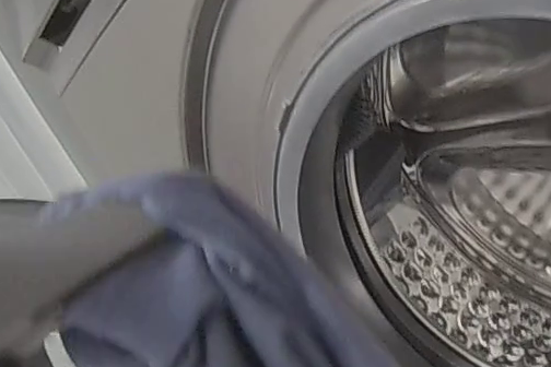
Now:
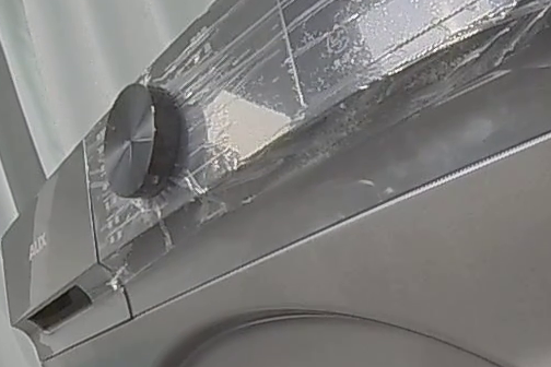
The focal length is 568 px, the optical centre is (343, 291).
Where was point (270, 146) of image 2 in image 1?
out of view
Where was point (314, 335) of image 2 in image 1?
out of view
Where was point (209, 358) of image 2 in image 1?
out of view
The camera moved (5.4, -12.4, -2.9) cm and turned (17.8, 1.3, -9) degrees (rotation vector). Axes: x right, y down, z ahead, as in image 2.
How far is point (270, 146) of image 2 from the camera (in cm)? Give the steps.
In image 1: out of view, so can't triangulate
Estimated depth ≈ 22.3 cm
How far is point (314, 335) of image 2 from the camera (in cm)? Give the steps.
In image 1: out of view, so can't triangulate
Estimated depth ≈ 26.3 cm
